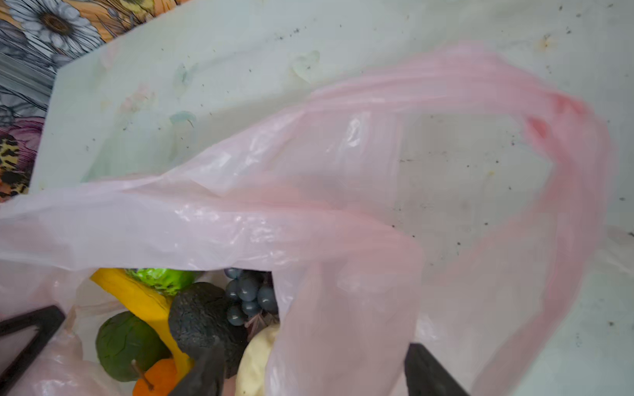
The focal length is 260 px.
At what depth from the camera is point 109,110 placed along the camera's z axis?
44.1 cm

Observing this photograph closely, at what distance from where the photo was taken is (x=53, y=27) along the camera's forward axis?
46.6cm

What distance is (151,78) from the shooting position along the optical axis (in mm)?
410

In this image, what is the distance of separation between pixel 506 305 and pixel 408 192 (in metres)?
0.100

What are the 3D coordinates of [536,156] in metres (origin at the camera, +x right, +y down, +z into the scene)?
(0.158, -0.028, 0.190)

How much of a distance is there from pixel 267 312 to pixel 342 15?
0.951 ft

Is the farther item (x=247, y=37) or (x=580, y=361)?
(x=247, y=37)

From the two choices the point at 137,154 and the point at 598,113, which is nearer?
the point at 598,113

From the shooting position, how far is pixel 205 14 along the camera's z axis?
391mm

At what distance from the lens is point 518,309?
0.173 meters

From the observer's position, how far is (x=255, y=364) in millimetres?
171

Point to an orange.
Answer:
(155, 382)

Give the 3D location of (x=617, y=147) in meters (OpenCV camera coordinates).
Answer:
(0.198, -0.031, 0.173)

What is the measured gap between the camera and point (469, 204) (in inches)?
7.84

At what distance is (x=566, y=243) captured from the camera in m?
0.172

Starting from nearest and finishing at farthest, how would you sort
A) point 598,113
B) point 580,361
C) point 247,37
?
point 580,361 < point 598,113 < point 247,37

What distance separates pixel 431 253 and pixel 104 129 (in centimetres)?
51.9

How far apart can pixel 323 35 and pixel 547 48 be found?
0.199 metres
